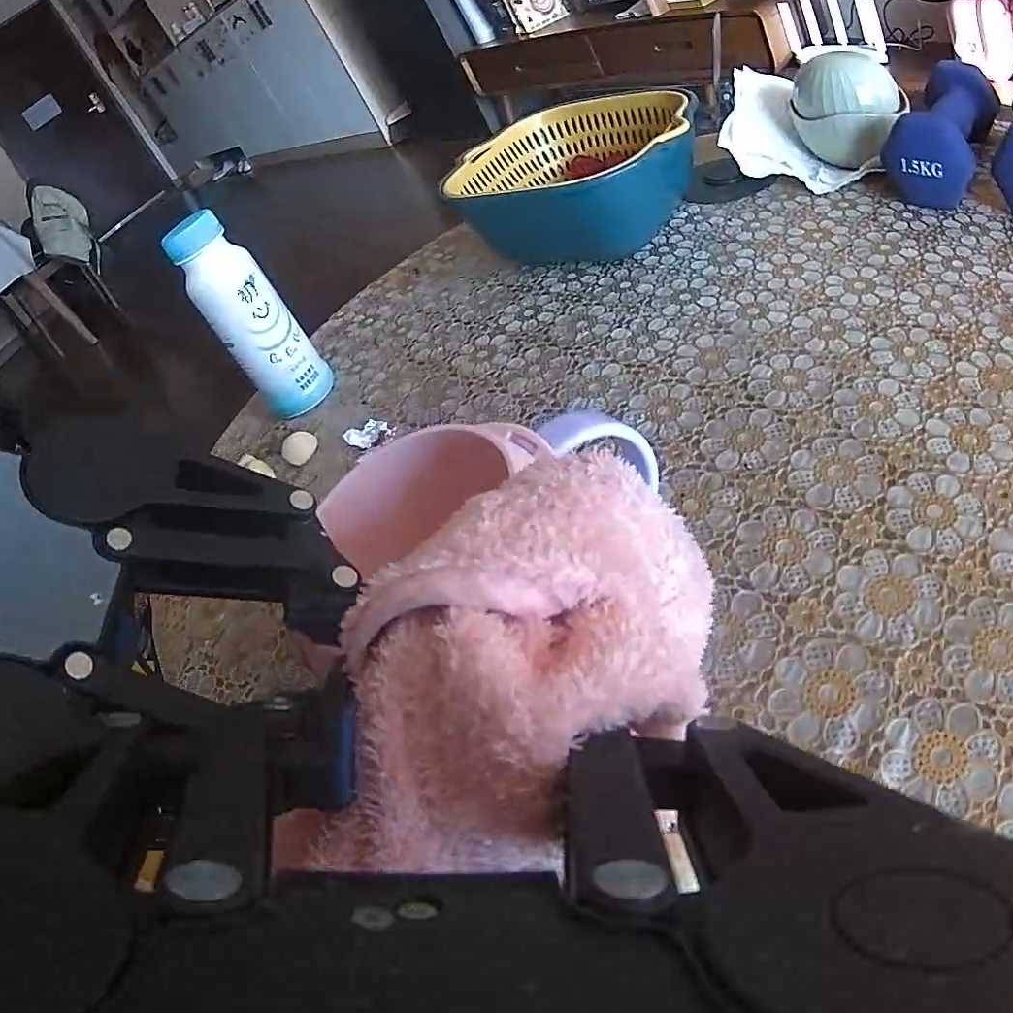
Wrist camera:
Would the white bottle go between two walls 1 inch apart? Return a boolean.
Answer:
false
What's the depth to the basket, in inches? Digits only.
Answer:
16.4
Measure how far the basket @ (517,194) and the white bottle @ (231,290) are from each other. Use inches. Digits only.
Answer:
7.5
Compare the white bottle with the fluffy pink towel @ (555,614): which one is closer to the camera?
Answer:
fluffy pink towel
